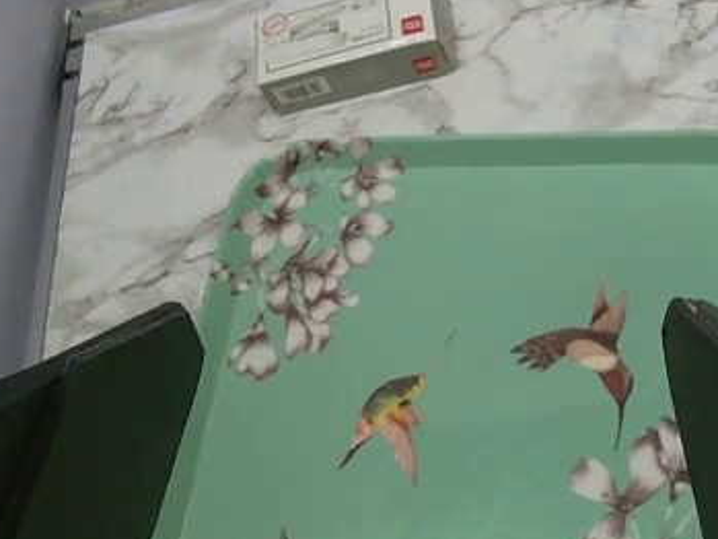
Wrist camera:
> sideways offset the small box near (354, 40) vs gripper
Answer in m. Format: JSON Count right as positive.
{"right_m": -0.056}
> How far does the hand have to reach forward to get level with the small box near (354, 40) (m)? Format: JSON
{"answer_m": 0.299}
